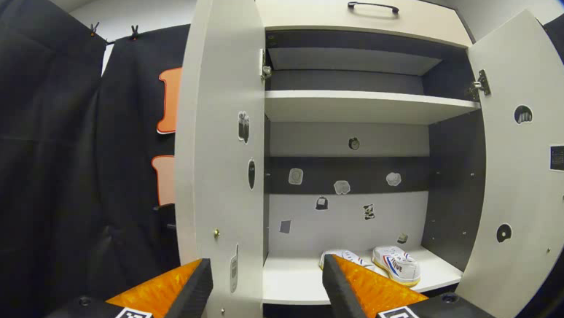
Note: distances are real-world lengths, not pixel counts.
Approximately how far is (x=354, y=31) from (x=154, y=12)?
4.331ft

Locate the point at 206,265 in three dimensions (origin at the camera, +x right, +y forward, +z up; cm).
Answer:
(-4.9, 13.6, -8.2)

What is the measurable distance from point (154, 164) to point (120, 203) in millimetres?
311

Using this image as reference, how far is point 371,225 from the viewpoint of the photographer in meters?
0.709

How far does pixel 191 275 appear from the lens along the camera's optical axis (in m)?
0.117

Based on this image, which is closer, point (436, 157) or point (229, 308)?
point (229, 308)

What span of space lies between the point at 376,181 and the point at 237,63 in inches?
24.25

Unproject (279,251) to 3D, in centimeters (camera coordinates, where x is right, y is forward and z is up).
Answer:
(-0.4, 71.7, -34.9)

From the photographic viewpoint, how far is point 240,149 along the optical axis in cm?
27.1

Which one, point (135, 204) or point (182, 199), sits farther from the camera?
point (135, 204)

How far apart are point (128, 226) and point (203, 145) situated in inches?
43.23

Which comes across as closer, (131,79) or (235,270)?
(235,270)

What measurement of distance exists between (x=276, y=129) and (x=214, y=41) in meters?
0.526

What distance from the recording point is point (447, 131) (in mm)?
593

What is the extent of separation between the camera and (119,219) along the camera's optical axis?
0.915 meters

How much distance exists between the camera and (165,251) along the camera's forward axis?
955mm

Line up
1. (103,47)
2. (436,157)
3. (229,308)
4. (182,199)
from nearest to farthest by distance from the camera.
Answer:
1. (182,199)
2. (229,308)
3. (436,157)
4. (103,47)

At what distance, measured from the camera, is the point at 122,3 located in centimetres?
101.0

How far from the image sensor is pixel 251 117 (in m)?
0.334

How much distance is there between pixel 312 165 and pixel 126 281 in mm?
1177

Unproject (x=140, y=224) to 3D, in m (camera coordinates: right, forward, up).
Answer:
(-0.691, 0.956, -0.372)

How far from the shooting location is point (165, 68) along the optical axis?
37.70 inches

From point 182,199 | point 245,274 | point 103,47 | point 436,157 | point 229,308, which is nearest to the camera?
point 182,199
